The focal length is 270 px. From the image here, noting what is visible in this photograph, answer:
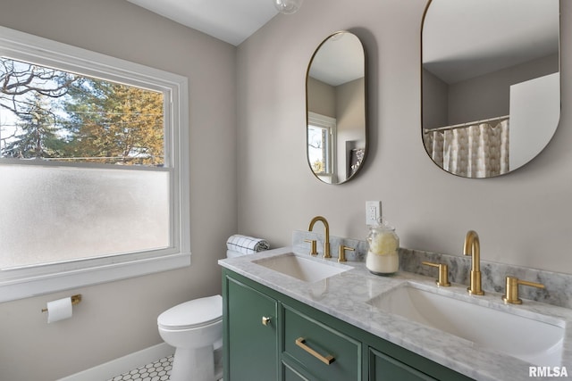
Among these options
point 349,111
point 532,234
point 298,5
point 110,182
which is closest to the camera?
point 532,234

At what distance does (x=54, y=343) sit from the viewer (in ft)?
5.18

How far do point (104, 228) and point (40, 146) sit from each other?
60 cm

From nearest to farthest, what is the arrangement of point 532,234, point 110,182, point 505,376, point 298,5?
point 505,376 < point 532,234 < point 298,5 < point 110,182

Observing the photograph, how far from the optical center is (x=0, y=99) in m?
1.48

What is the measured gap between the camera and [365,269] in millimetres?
1229

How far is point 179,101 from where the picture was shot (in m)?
2.01

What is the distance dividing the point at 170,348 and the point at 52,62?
2.08m

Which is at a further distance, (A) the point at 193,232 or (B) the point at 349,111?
(A) the point at 193,232

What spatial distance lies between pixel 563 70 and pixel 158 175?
2.20 meters

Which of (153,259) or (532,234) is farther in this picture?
(153,259)

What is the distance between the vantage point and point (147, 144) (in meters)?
1.95

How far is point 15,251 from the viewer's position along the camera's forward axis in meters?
1.50

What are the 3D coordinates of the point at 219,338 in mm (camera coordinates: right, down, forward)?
(-416, 927, 1661)

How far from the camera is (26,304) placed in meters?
1.50

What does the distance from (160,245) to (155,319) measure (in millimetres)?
538

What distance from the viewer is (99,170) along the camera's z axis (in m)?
1.77

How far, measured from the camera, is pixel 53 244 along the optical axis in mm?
1604

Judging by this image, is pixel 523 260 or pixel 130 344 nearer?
pixel 523 260

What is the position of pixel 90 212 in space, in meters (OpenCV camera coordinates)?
(-1.27, 0.15, 1.73)

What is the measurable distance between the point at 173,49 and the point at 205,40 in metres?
0.28

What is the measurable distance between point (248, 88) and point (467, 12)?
155cm

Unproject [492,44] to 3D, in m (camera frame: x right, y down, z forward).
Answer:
(0.77, -0.55, 0.99)
